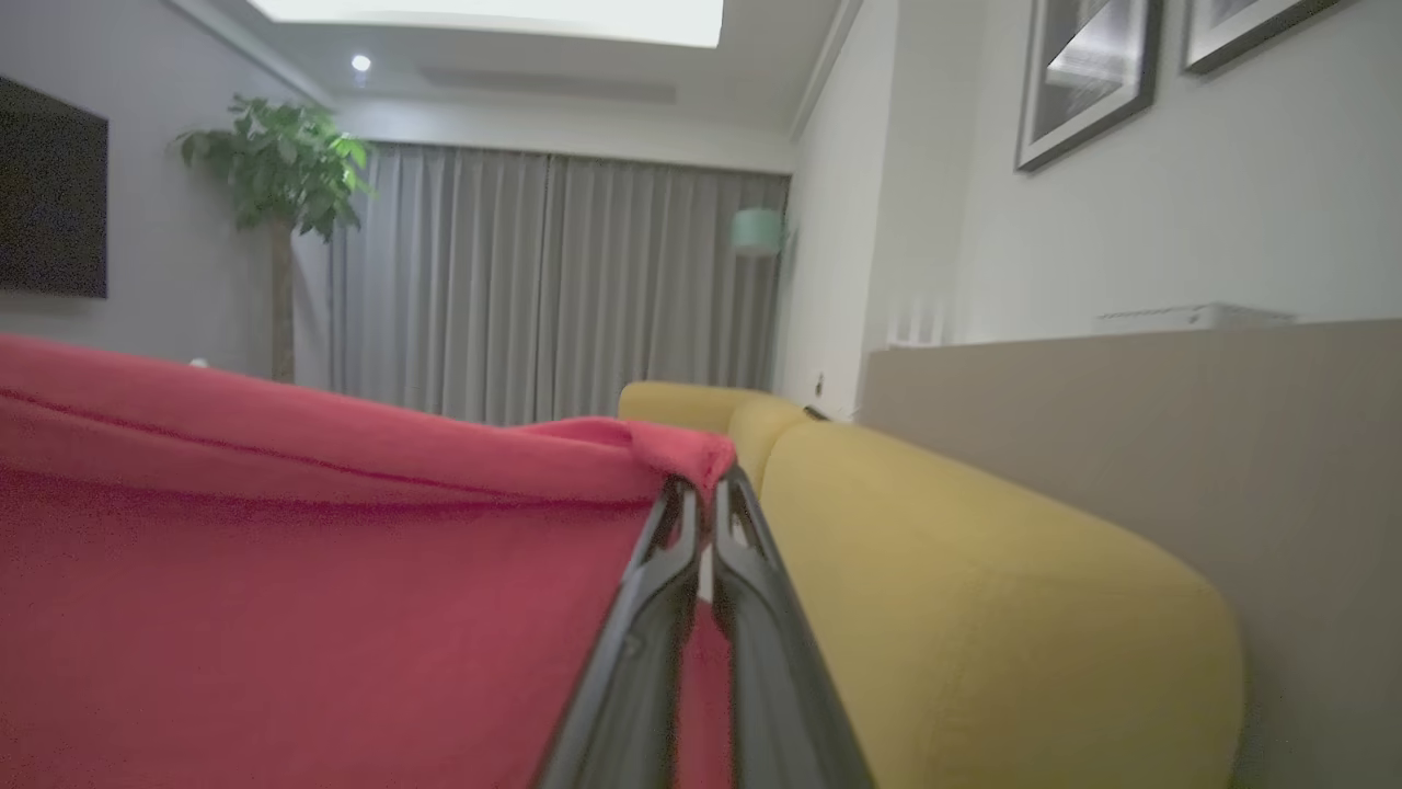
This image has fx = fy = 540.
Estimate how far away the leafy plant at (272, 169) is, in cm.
266.3
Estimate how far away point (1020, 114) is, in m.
1.40
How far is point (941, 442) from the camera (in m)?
1.17
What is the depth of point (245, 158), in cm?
247.5
